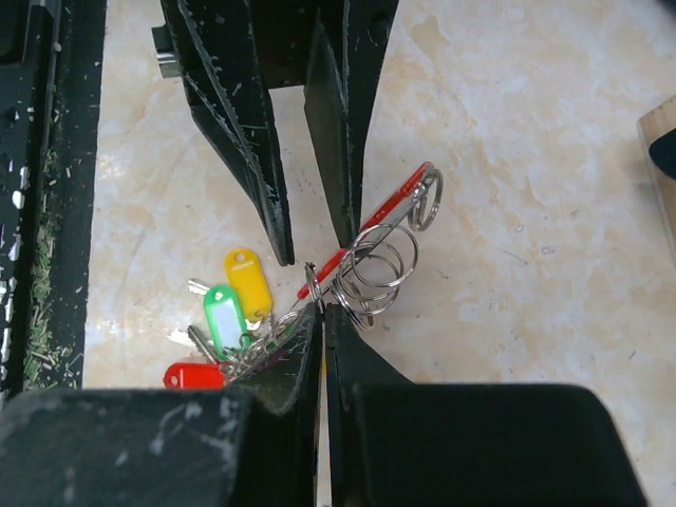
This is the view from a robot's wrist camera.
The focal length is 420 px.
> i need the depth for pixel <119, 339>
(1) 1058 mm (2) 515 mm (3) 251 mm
(3)
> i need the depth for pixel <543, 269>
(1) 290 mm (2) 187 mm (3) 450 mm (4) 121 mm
(1)
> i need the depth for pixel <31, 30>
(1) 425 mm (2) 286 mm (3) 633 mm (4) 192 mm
(2)
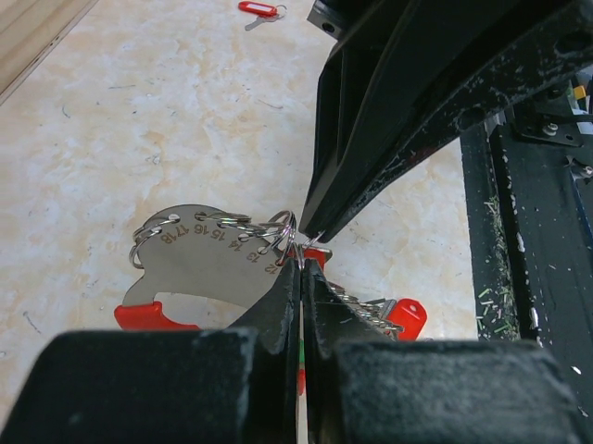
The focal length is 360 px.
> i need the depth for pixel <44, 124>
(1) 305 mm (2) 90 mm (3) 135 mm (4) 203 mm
(1)
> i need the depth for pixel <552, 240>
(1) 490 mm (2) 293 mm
(2)
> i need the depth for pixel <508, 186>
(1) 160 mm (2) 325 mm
(2)
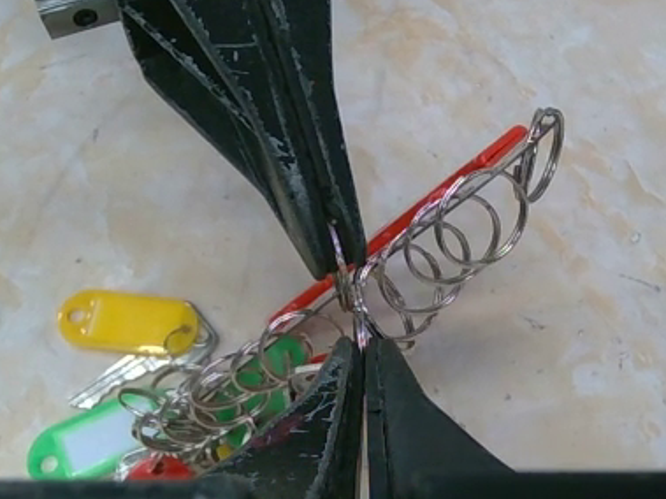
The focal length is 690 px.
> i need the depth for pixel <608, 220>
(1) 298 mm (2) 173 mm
(1)
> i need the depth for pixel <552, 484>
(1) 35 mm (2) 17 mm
(1)
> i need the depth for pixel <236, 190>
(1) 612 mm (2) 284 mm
(2)
